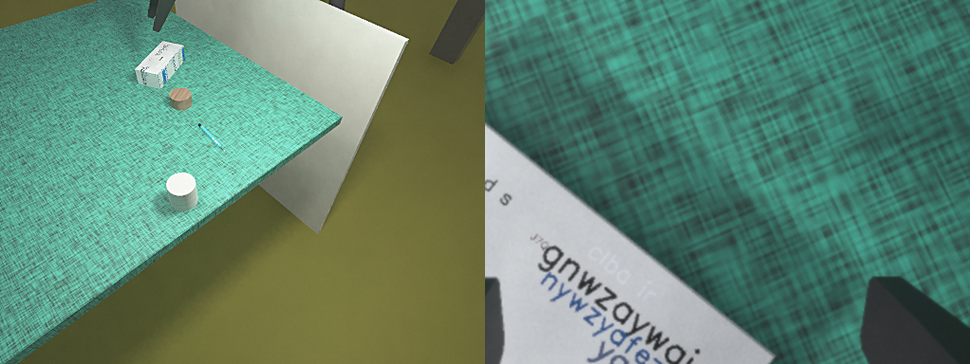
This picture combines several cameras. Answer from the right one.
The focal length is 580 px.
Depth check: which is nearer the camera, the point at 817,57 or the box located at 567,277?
The box located at 567,277.

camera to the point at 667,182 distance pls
24 cm.

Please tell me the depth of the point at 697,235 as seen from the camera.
24 cm.

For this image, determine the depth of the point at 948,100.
27 cm.

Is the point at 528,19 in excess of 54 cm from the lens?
No.

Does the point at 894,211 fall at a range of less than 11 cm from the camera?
No.

